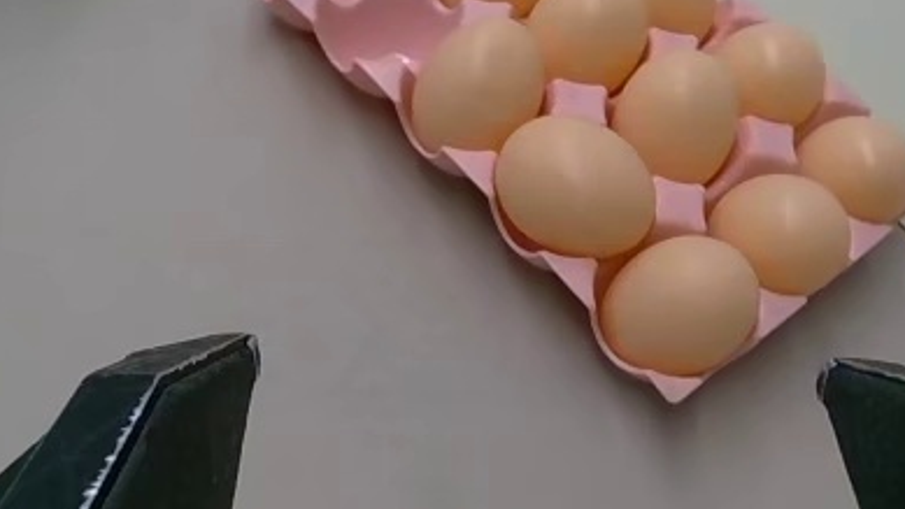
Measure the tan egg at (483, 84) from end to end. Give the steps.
Actual size ~ 4.0 cm
Opposite edges: (415, 84), (543, 84)
Apparent size = 543 - 415 = 128 px
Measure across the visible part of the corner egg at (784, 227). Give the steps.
Actual size ~ 3.9 cm
Opposite edges: (742, 185), (834, 277)
Apparent size = sqrt((834 - 742)**2 + (277 - 185)**2) = 130 px
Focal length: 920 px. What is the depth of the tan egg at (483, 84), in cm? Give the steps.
Depth = focal length * actual size / apparent size = 920 * 4.0 / 128 = 28.8 cm
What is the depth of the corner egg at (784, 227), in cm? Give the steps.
Depth = focal length * actual size / apparent size = 920 * 3.9 / 130 = 27.6 cm
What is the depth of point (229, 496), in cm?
9.3
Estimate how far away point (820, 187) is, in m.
0.28
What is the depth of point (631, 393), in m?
0.28
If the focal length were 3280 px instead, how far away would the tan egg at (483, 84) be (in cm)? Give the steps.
Depth = focal length * actual size / apparent size = 3280 * 4.0 / 128 = 102.5 cm
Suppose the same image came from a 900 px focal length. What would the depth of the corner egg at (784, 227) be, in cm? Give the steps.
Depth = focal length * actual size / apparent size = 900 * 3.9 / 130 = 27.0 cm
